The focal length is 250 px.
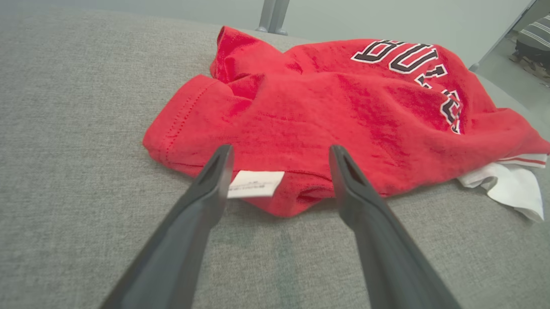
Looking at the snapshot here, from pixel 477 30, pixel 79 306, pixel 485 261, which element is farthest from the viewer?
pixel 477 30

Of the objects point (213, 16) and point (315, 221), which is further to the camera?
point (213, 16)

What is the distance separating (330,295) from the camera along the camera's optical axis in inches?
5.41

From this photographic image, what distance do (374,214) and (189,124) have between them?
0.387ft

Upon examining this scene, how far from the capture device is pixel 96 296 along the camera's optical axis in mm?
109

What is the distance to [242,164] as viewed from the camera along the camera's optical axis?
14.7 centimetres

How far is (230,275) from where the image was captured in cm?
13.0

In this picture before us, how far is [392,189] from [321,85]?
0.090m

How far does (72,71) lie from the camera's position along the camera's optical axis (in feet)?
0.602

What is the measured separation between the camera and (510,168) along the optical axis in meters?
0.239

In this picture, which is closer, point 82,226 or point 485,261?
point 82,226

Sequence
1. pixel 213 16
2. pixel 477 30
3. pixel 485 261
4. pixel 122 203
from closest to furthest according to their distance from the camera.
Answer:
pixel 122 203, pixel 485 261, pixel 213 16, pixel 477 30

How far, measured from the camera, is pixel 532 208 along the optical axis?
0.218 m

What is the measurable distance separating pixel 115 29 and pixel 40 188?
0.622 feet

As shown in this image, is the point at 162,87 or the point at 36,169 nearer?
the point at 36,169

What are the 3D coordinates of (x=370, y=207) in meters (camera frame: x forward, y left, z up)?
(0.080, -0.030, -0.017)

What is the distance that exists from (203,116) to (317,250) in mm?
107

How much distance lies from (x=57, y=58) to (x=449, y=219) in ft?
1.115

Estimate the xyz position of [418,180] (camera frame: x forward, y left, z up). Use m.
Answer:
(0.182, -0.106, -0.019)

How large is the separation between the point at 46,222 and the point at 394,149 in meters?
0.213

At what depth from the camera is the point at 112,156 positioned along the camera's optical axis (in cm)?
14.9

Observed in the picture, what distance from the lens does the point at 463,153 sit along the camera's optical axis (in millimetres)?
191

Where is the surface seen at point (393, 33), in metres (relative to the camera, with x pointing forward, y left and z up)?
(0.738, -0.368, 0.376)
